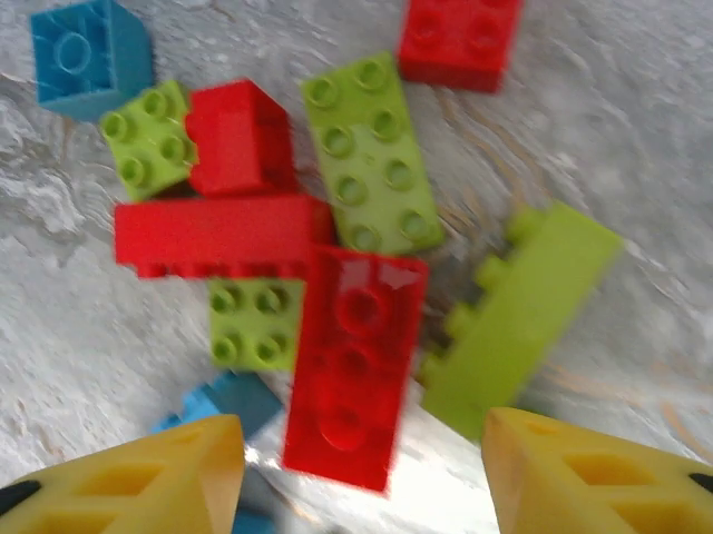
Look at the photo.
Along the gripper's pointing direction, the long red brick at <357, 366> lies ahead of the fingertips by 2.8 cm.
